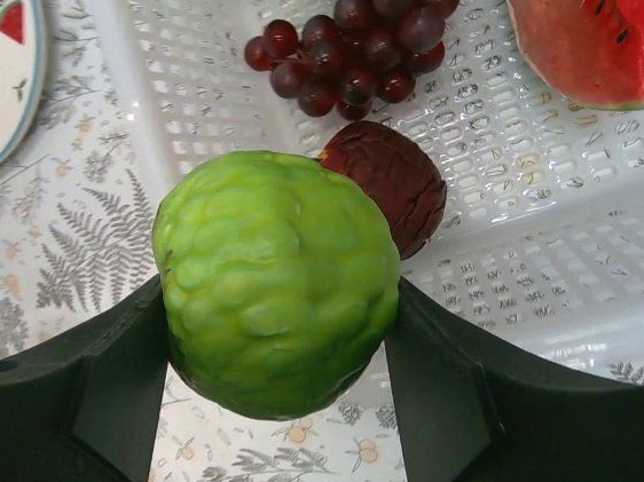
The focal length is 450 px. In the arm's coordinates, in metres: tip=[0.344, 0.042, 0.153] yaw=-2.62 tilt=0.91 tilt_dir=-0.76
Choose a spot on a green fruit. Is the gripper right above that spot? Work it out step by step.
Green fruit: at (274, 267)
Spot straight below the gripper: (281, 283)
Error right in the image ≈ 0.015 m
Error up in the image ≈ 0.011 m
Image right, in the arm's axes = (cos(yaw), sin(yaw)) = (cos(-2.62), sin(-2.62)) = (-0.867, -0.498)
Image up, in the arm's axes = (-sin(yaw), cos(yaw)) = (0.498, -0.867)
Move = error right * image right + error up * image up = 0.015 * (-0.867, -0.498) + 0.011 * (0.498, -0.867) = (-0.008, -0.017) m
Goal = tip + move = (0.344, 0.042) + (-0.008, -0.017) = (0.336, 0.025) m
Length of the move = sqrt((-0.008)^2 + (-0.017)^2) = 0.019 m
Lined up (within 0.02 m)? 0.019 < 0.02, so yes
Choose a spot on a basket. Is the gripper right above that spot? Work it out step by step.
Basket: at (515, 198)
Spot straight below the gripper: (281, 283)
Error right in the image ≈ 0.086 m
Error up in the image ≈ 0.033 m
Image right, in the arm's axes = (cos(yaw), sin(yaw)) = (cos(-2.62), sin(-2.62)) = (-0.867, -0.498)
Image up, in the arm's axes = (-sin(yaw), cos(yaw)) = (0.498, -0.867)
Move = error right * image right + error up * image up = 0.086 * (-0.867, -0.498) + 0.033 * (0.498, -0.867) = (-0.058, -0.071) m
Goal = tip + move = (0.344, 0.042) + (-0.058, -0.071) = (0.286, -0.029) m
Length of the move = sqrt((-0.058)^2 + (-0.071)^2) = 0.092 m
Lined up (within 0.02 m)? 0.092 >= 0.02, so no
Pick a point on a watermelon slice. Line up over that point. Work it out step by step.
Watermelon slice: at (583, 15)
Spot straight below the gripper: (281, 283)
Error right in the image ≈ 0.103 m
Error up in the image ≈ 0.106 m
Image right, in the arm's axes = (cos(yaw), sin(yaw)) = (cos(-2.62), sin(-2.62)) = (-0.867, -0.498)
Image up, in the arm's axes = (-sin(yaw), cos(yaw)) = (0.498, -0.867)
Move = error right * image right + error up * image up = 0.103 * (-0.867, -0.498) + 0.106 * (0.498, -0.867) = (-0.037, -0.143) m
Goal = tip + move = (0.344, 0.042) + (-0.037, -0.143) = (0.307, -0.101) m
Length of the move = sqrt((-0.037)^2 + (-0.143)^2) = 0.148 m
Lined up to begin with (within 0.02 m)? 0.148 >= 0.02, so no
